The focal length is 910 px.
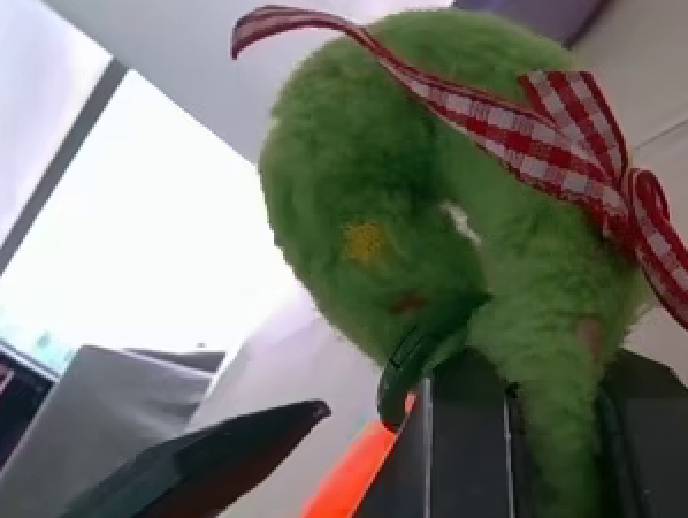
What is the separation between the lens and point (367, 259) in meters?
0.101

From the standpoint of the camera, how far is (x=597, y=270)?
88 millimetres

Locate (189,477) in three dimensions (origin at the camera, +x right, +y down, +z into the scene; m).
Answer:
(-0.033, 0.048, 0.200)

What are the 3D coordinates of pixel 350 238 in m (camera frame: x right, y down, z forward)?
(0.001, -0.002, 0.102)

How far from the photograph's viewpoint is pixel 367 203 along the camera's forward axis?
10.3cm

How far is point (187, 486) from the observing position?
0.201 metres

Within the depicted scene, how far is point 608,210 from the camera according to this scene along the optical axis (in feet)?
0.287

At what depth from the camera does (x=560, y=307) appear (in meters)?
0.085

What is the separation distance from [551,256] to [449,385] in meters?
0.018

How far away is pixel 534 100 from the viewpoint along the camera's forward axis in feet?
0.315

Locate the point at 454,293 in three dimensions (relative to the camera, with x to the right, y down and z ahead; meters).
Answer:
(0.012, 0.004, 0.098)

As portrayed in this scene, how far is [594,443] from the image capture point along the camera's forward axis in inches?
3.02

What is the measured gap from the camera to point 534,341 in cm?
8.4
